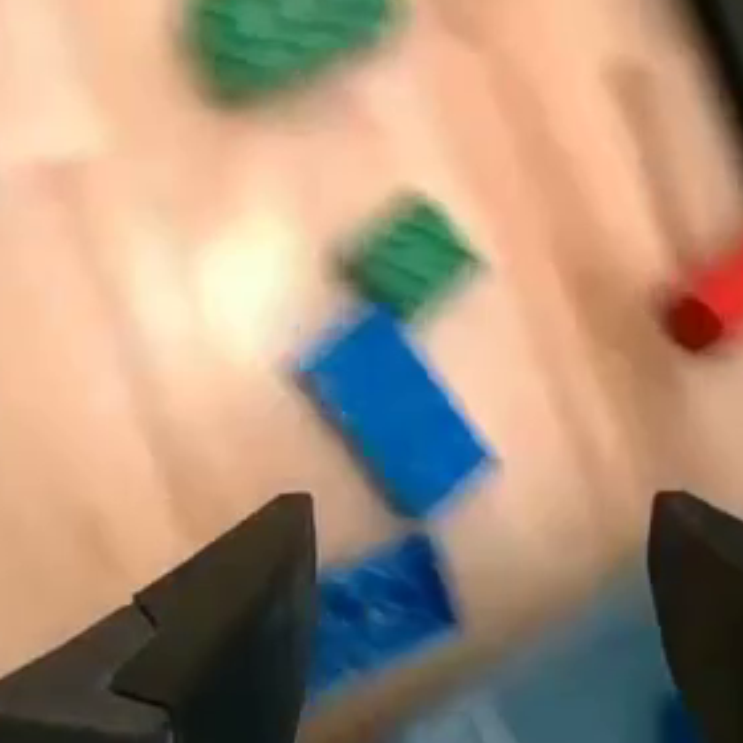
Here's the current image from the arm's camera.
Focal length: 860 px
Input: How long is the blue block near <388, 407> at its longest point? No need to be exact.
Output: close to 6 centimetres
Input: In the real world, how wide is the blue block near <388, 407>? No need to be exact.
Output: It's about 3 centimetres across.
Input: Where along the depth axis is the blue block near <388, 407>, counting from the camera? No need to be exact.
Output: It's 26 centimetres away.
